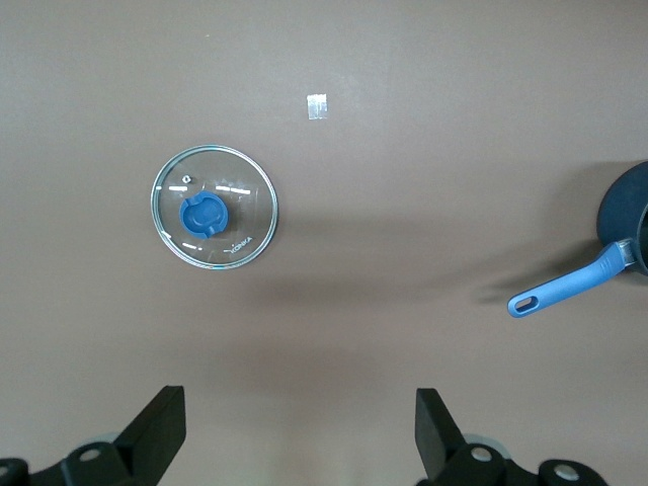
The range offset of the surface at [609, 385] beyond the surface at [566, 87] is ten centimetres.
Relative to the camera, the surface at [417, 114] sits at a depth of fifty-one centimetres.
For the surface at [535, 186] versus the surface at [19, 422], the deeper object is the surface at [19, 422].
The surface at [397, 391] sits deeper in the scene than the surface at [192, 100], by ten centimetres.
